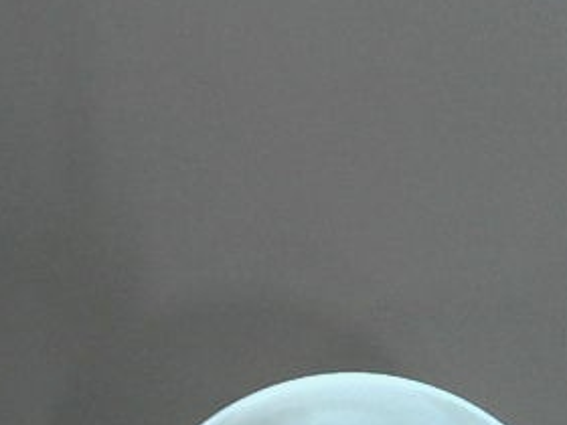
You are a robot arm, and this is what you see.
What's the camera's distance to pixel (482, 118)? Tell me briefly. -> The depth is 23.9 cm.
Can you tell how far pixel (152, 209) is from the camera? Tell me briefly. -> About 23.3 cm from the camera.
Depth to pixel (310, 231), please. Tell me briefly. -> 23.4 cm or so.
Quick one: depth of pixel (468, 138)? Tell me briefly. -> It's about 23.8 cm away.
Depth to pixel (442, 53), please. Tell me briefly. -> 24.0 cm from the camera.
